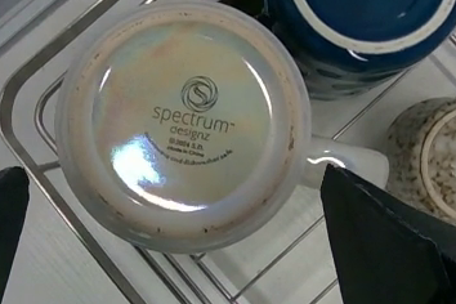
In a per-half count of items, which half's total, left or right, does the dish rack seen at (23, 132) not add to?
right

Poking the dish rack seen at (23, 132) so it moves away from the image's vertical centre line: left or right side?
right

